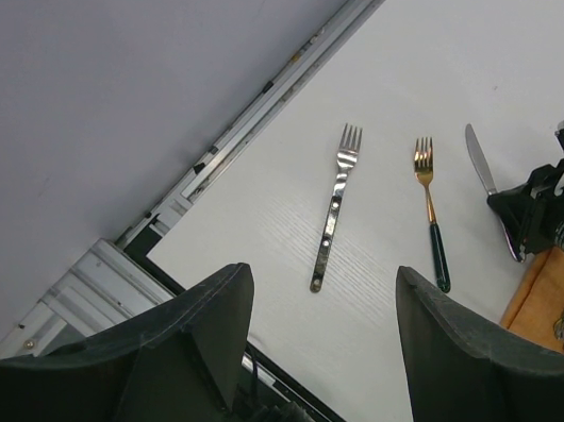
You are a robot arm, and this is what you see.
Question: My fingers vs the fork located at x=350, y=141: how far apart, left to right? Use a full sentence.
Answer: The side-to-side move that centers the gripper on the fork located at x=350, y=141 is 19 millimetres right.

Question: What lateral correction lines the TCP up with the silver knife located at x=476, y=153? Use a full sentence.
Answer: Relative to the jaws, the side-to-side position of the silver knife located at x=476, y=153 is 182 millimetres right.

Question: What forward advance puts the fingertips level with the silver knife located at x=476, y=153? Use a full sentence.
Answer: For the fingertips to be even with the silver knife located at x=476, y=153, the arm must advance 332 millimetres.

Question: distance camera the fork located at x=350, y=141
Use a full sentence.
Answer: Judging by eye, the fork located at x=350, y=141 is 518 millimetres from the camera.

